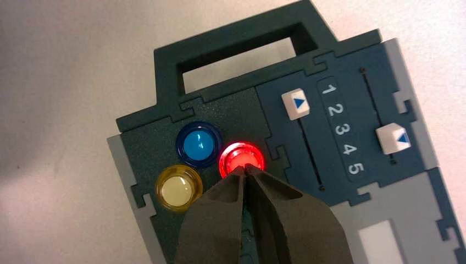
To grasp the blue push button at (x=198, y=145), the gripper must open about 0.020 metres.
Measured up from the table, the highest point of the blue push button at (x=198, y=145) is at 0.095 metres.
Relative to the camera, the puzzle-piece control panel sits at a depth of 0.166 metres.
